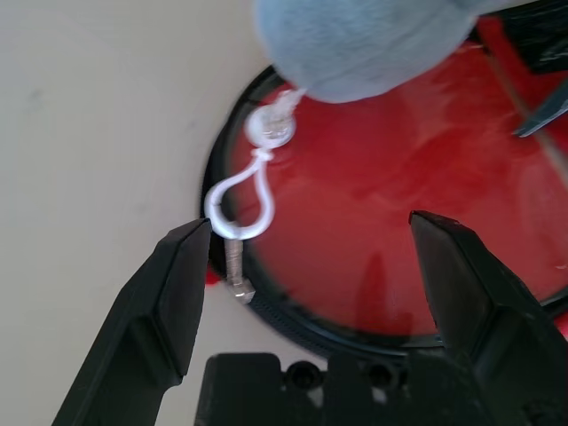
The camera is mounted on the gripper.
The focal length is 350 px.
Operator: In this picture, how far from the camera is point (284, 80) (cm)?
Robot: 20.3
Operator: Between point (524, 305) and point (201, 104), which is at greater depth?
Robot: point (201, 104)
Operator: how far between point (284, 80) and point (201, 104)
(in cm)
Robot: 5.6
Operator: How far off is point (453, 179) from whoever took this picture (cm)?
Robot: 17.4
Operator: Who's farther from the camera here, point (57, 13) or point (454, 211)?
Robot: point (57, 13)
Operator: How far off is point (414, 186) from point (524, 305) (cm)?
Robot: 10.9
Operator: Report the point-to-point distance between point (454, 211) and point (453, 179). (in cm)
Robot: 1.7
